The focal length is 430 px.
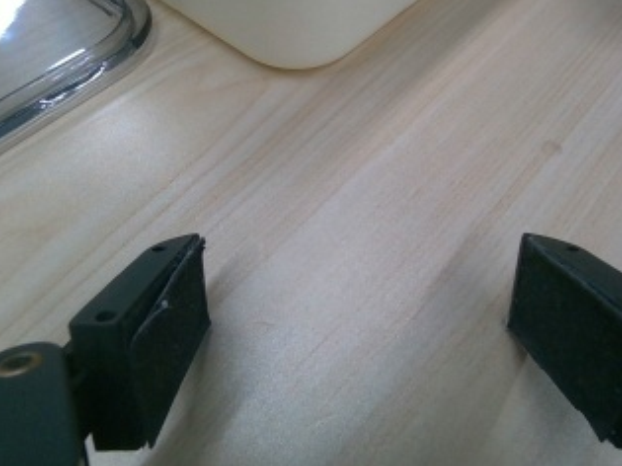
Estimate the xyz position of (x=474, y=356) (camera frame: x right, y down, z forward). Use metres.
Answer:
(0.039, 0.029, 0.101)

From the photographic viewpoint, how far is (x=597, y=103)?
14.1 cm

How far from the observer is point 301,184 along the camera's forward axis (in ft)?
0.412

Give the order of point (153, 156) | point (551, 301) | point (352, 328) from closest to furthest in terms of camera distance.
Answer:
point (551, 301) → point (352, 328) → point (153, 156)

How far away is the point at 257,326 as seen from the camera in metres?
0.105

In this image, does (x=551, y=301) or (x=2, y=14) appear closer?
(x=551, y=301)

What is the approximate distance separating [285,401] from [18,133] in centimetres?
11.6

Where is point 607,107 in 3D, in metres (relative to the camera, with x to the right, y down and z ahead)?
(0.099, -0.042, 0.140)

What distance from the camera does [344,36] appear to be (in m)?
0.141

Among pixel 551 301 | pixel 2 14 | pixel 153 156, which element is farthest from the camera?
pixel 2 14

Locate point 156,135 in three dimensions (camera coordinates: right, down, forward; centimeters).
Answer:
(-4.8, -3.1, 13.4)

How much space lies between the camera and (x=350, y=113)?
0.139 m

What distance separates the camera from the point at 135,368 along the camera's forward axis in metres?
0.063

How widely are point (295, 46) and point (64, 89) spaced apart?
0.077 metres

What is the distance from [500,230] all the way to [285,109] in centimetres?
7.6

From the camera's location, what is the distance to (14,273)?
11.2 centimetres

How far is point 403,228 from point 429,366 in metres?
0.037

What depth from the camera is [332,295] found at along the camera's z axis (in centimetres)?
10.9

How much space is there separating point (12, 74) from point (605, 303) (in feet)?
0.588

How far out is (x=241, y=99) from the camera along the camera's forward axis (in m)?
0.142

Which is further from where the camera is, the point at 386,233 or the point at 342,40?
the point at 342,40

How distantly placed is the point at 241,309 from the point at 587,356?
0.073m
